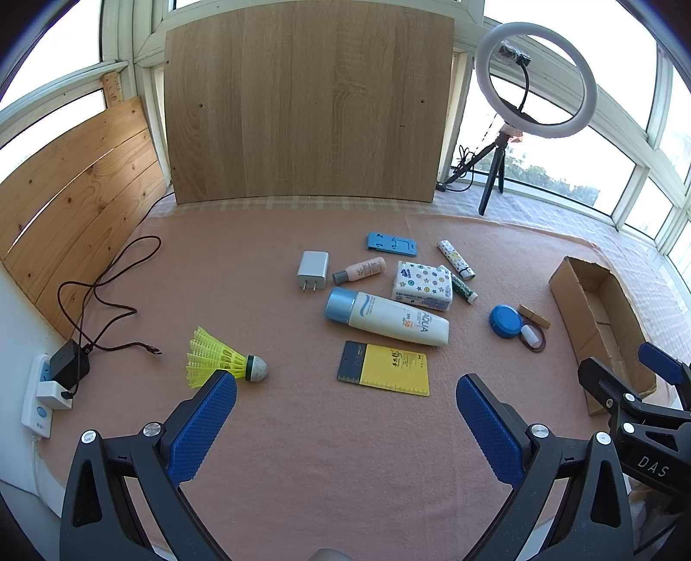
Drawing a vertical divider line midway between the yellow card located at <385, 368> and the yellow shuttlecock located at <225, 361>, which side of it is the yellow card located at <385, 368> on, left or right?
Right
If a vertical crop line were drawn between the yellow card located at <385, 368> and the yellow shuttlecock located at <225, 361>, which side, left or right, should you keep to retain the yellow card located at <385, 368>?
Right
